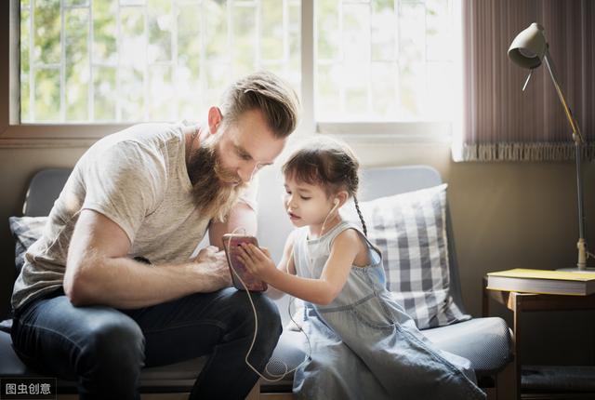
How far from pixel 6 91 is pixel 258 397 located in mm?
1853

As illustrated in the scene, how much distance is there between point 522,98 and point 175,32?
62.0 inches

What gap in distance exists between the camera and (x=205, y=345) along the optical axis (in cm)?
175

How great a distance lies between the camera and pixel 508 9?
272cm

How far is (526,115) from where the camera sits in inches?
108

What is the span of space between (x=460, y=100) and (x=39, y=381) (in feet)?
6.35

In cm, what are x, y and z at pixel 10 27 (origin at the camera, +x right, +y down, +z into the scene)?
(-125, -75, 280)

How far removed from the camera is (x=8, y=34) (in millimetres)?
2793

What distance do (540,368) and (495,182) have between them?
2.65 ft

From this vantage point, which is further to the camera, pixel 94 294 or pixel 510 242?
pixel 510 242

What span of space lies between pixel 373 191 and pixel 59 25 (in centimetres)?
168

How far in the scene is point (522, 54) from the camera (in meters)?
2.43

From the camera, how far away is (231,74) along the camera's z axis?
294 centimetres

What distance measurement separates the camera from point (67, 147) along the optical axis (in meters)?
2.78

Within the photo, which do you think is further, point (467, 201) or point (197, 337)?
point (467, 201)

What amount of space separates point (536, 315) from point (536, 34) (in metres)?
1.23

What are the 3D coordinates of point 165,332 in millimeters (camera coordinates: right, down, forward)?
(-354, 354, 1712)

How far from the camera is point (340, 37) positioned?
305 cm

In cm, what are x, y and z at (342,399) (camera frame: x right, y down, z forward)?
(12, 55, 177)

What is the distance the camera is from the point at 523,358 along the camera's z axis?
110 inches

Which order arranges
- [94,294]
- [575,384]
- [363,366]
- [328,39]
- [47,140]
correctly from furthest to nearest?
[328,39] → [47,140] → [575,384] → [363,366] → [94,294]

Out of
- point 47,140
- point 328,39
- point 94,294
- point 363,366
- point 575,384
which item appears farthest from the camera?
point 328,39

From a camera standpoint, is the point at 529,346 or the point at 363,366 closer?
the point at 363,366
